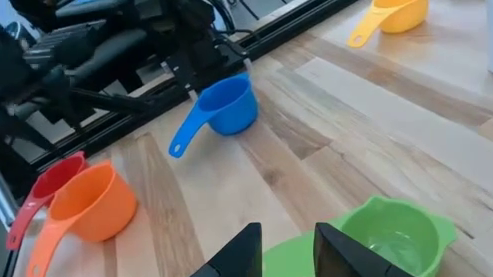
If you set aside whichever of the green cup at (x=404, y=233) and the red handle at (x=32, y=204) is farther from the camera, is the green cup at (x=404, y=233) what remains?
Yes
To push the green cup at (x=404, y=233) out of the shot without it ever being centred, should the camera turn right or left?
Left
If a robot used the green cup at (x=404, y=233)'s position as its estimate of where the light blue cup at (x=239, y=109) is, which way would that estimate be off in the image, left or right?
Right
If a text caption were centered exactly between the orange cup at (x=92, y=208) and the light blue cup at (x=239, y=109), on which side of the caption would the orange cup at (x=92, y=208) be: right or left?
Left
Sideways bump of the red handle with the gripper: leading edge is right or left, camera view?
Left
